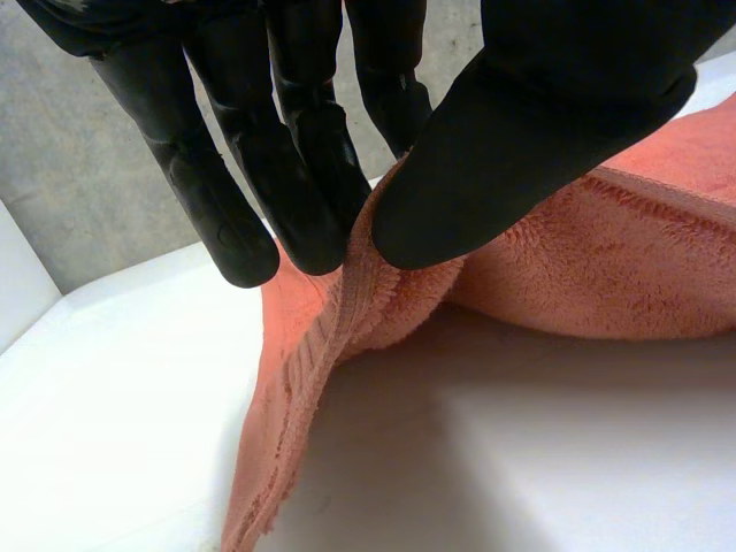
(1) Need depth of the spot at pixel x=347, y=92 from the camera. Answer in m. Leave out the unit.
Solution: 0.661
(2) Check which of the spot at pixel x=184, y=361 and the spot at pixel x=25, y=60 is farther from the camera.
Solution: spot at pixel x=25, y=60
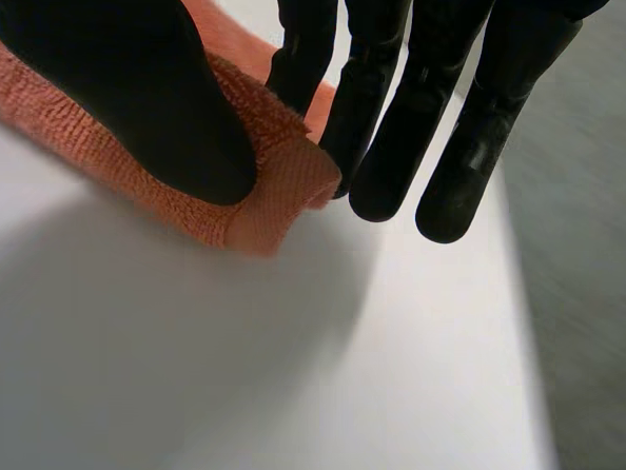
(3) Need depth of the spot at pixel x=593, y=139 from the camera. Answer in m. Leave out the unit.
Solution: 0.590
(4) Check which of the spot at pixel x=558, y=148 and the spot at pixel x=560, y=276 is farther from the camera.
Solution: spot at pixel x=560, y=276
